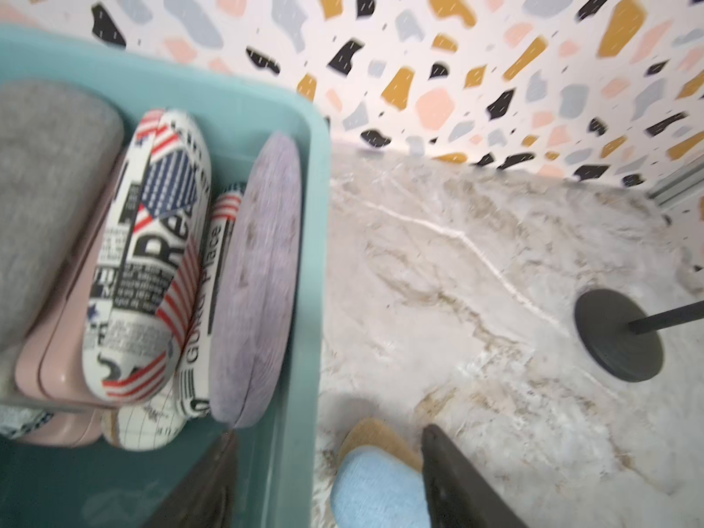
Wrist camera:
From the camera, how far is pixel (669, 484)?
About 34.5 cm

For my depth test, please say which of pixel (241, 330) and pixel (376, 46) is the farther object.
Pixel (376, 46)

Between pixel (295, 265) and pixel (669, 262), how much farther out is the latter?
About 36.5 cm

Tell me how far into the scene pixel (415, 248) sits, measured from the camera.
About 39.5 cm

